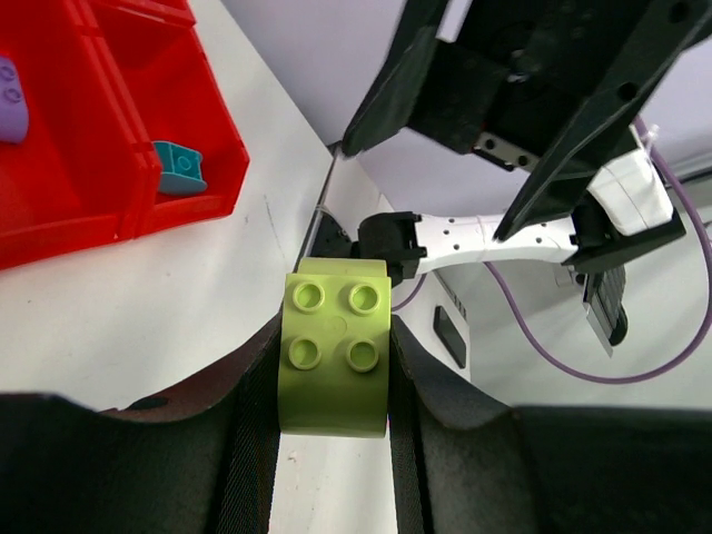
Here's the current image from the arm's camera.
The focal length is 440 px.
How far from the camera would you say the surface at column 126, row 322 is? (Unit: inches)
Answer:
I'd say 13.9 in.
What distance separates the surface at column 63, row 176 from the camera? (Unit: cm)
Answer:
Estimated at 34.0 cm.
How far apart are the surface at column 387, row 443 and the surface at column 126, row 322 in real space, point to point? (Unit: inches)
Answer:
I get 17.2 in.
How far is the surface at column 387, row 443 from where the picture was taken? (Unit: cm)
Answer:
65.0 cm.
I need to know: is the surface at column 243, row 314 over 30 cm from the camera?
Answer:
Yep
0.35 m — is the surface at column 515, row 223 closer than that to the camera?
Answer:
Yep
